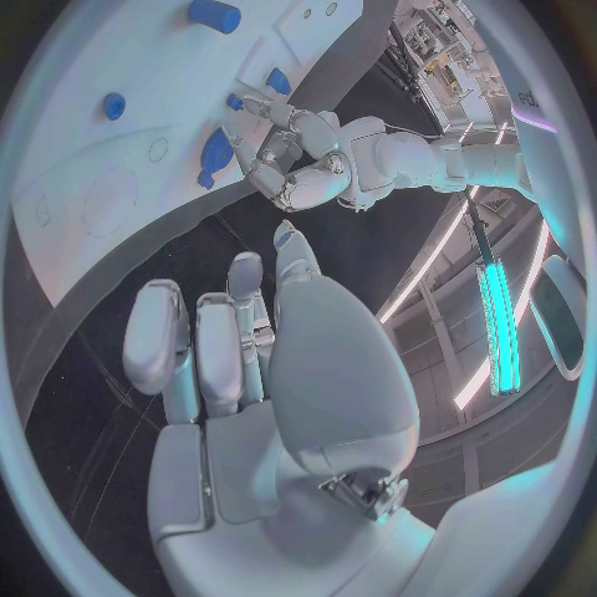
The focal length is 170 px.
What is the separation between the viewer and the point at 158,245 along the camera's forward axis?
0.734 ft

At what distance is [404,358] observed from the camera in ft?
7.524

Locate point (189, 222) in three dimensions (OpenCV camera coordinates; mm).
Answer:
(-199, -117, 277)

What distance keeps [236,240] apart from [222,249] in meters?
0.106

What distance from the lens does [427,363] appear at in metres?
1.944

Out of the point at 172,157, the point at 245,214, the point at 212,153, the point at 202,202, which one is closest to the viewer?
the point at 172,157

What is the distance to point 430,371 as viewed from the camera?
1845 mm

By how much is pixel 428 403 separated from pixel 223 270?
262.6 centimetres

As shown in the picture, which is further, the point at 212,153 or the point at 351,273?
the point at 351,273

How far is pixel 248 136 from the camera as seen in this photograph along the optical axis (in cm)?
24.5

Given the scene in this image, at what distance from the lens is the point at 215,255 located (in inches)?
29.79

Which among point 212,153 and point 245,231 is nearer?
point 212,153

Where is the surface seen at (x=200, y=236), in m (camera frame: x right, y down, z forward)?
(-0.428, -0.228, 0.699)

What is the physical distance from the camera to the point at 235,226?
849mm

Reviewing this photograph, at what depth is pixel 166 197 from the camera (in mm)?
174

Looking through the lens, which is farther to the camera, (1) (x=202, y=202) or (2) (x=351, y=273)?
(2) (x=351, y=273)

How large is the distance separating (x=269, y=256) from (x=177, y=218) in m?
0.718

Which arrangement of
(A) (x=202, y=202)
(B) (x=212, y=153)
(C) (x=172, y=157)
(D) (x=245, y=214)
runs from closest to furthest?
(C) (x=172, y=157), (B) (x=212, y=153), (A) (x=202, y=202), (D) (x=245, y=214)

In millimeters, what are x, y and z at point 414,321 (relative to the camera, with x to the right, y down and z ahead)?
(2103, 326, 2448)

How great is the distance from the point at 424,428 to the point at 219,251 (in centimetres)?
263.7

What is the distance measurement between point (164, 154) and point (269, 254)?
0.814 metres

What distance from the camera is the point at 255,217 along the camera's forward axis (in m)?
0.845

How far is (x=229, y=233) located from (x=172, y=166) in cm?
72.4
